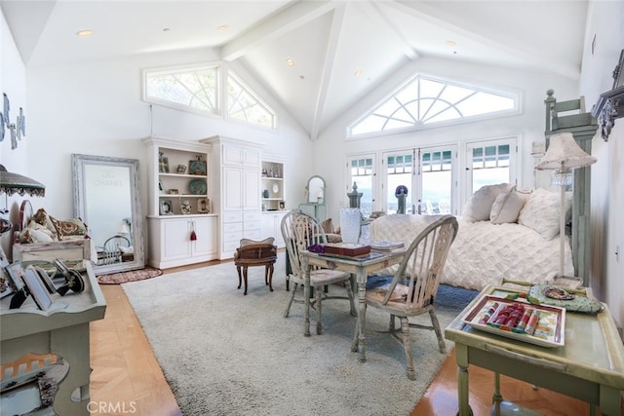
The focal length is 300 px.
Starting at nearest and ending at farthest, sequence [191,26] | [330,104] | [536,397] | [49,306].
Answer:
1. [49,306]
2. [536,397]
3. [191,26]
4. [330,104]

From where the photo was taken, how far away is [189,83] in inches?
220

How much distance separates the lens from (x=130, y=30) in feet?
12.3

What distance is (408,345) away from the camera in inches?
73.7

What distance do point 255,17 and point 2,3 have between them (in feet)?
9.71

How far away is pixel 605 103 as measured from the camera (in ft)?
4.11

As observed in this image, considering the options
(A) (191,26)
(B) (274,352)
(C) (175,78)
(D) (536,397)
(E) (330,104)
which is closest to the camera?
(D) (536,397)

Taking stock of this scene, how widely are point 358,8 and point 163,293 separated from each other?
4877 mm

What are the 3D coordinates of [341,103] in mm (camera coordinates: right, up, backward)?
(690, 2419, -6883)

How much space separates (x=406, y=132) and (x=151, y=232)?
5.31 m

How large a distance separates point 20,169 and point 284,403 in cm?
387

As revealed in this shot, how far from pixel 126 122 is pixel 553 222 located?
5.75 metres

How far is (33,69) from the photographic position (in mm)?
3910

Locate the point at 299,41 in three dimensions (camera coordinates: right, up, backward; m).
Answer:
(-0.22, 2.97, -5.28)

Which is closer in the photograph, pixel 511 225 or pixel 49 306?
pixel 49 306

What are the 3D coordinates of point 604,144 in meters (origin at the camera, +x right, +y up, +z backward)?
(2.26, 0.49, -2.29)

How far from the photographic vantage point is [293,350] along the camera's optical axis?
218 cm

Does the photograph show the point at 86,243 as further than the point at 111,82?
No

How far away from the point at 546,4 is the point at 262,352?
427 centimetres

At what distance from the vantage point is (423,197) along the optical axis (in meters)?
6.14

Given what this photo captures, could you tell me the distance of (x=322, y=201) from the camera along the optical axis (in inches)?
297

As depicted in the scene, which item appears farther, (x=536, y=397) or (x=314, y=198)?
(x=314, y=198)

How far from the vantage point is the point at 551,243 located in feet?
8.29
